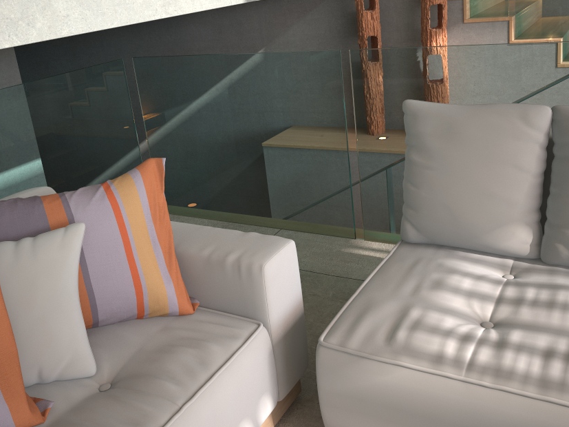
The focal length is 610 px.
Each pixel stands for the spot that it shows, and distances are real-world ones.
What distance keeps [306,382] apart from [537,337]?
85 cm

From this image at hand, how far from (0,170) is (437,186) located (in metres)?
2.06

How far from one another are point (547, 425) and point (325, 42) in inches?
161

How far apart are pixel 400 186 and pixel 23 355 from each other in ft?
6.16

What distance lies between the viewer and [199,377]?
5.27 ft

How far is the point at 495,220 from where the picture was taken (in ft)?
6.45

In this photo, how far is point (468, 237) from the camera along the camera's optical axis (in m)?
2.03

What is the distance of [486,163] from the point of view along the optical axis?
1.94 m

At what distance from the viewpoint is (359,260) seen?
296 centimetres

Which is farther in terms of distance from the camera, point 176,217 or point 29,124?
point 176,217

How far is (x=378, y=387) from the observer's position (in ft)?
5.34

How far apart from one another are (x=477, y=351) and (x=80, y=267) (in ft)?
3.59

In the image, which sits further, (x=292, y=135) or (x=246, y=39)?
(x=246, y=39)

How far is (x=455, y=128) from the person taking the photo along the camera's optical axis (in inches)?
78.2

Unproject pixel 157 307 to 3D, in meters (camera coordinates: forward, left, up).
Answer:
(1.84, 0.38, -0.28)

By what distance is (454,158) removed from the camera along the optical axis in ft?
6.51

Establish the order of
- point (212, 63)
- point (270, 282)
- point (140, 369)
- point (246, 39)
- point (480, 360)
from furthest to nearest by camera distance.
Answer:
point (246, 39), point (212, 63), point (270, 282), point (140, 369), point (480, 360)

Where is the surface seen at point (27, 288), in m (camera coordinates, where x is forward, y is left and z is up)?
(1.59, 0.66, -0.19)

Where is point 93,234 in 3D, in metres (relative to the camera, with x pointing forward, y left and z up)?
(1.76, 0.55, -0.06)

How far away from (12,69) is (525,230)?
3592 millimetres

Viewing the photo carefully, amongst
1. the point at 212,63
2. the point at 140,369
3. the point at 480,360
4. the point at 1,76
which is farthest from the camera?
the point at 1,76

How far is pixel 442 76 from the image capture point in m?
2.62
